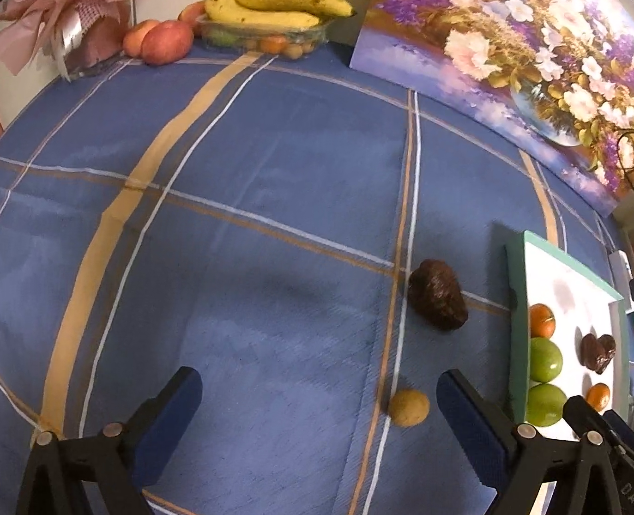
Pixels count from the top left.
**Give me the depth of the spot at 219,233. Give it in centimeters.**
~19.4 cm

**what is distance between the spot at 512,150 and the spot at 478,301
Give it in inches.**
~11.4 in

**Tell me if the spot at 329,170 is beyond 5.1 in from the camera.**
Yes

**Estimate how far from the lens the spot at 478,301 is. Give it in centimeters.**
~21.1 cm

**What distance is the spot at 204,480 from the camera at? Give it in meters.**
~0.122 m

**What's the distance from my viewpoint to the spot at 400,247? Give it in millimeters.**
~217 mm

